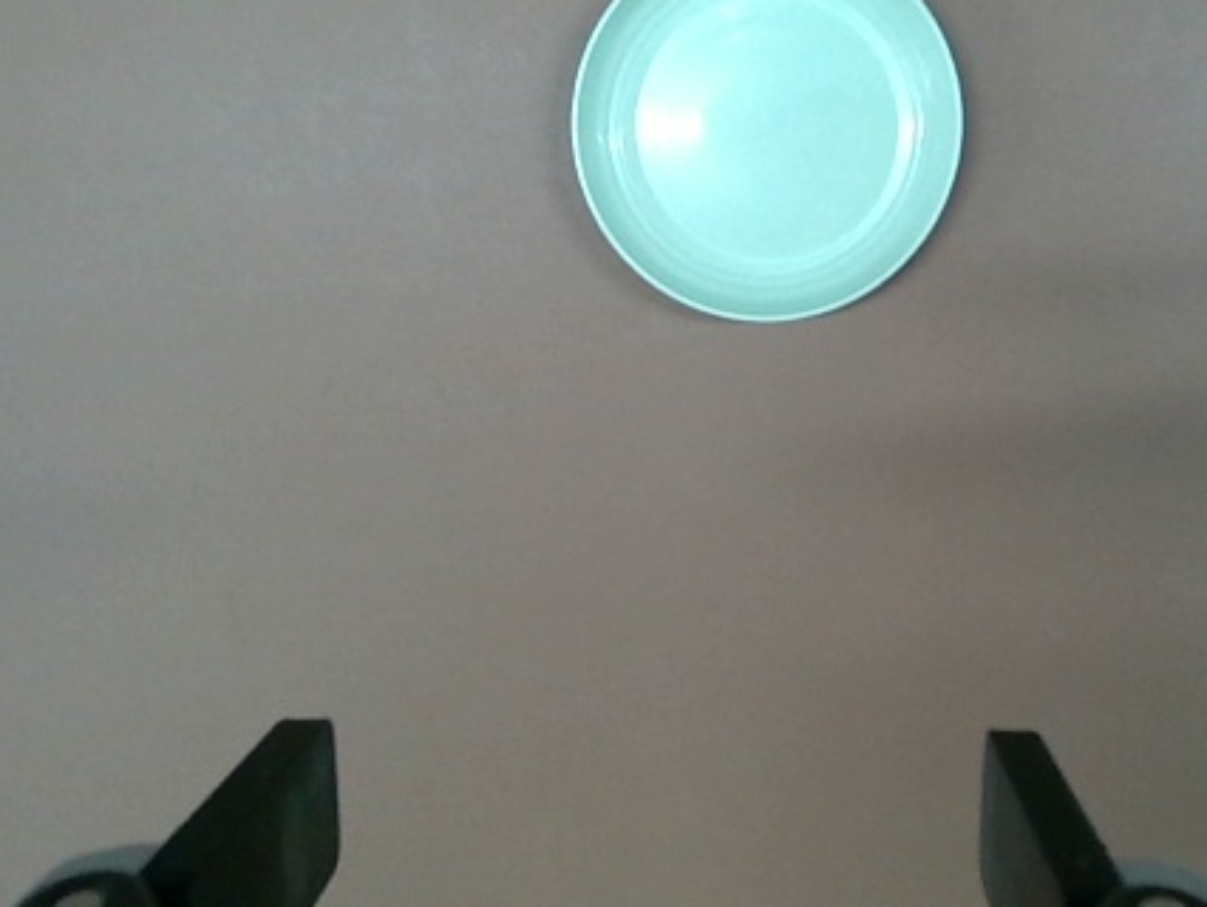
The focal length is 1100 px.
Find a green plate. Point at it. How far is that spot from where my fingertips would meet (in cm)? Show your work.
Where the fingertips would meet: at (662, 784), depth ≈ 16.4 cm
Green plate: at (769, 94), depth ≈ 57.6 cm
Forward = object depth - fingertip depth = 57.6 - 16.4 = 41.2 cm
Right of the fingertips ≈ 3.0 cm
Down from the fingertips ≈ -20.6 cm
Distance = √(forward² + right² + down²) = √(41.2² + 3.0² + (-20.6)²) = 46.2 cm
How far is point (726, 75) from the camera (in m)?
0.575
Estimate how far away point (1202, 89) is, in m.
0.575
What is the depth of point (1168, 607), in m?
0.623
